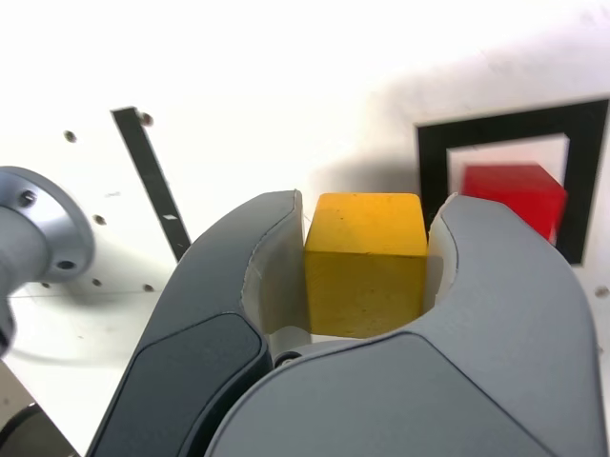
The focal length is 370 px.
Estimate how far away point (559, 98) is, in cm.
19.4
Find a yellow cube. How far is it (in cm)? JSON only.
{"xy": [367, 245], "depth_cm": 11.8}
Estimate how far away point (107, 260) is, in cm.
31.4
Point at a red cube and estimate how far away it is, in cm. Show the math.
Location: (524, 188)
Edges: (474, 165), (563, 212)
Size in pixels = sqrt((563 - 474)**2 + (212 - 165)**2) = 101 px
Actual size ~ 5.3 cm
Depth = focal length * actual size / size in pixels = 370 * 5.3 / 101 = 19.4 cm
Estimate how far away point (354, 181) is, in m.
0.24
